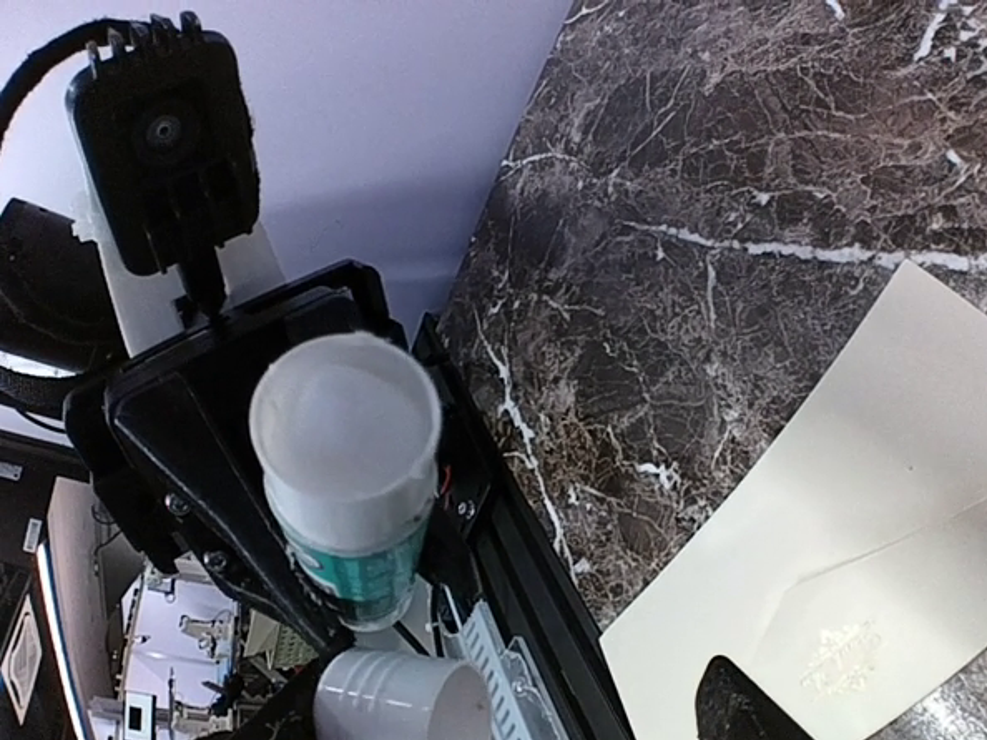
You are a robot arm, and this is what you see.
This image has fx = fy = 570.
fingertip move to the white cap at x=344, y=411 (L/R, U/D, F/B): left: 1.9cm, up: 6.0cm, back: 0.7cm
